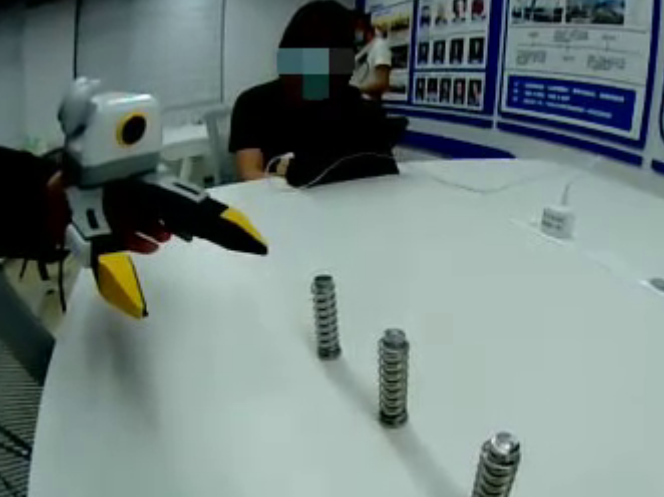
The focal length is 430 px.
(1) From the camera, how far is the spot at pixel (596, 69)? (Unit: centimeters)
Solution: That's 190.1 cm.
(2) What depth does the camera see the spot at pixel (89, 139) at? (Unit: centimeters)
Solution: About 25.1 cm from the camera.
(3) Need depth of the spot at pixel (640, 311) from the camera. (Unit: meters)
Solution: Maybe 0.313 m.
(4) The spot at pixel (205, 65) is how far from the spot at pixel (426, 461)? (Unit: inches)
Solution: Estimated: 182.8 in.
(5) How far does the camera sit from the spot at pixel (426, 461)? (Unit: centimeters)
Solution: 19.0 cm.
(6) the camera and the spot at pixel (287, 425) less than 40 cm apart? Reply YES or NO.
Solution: YES
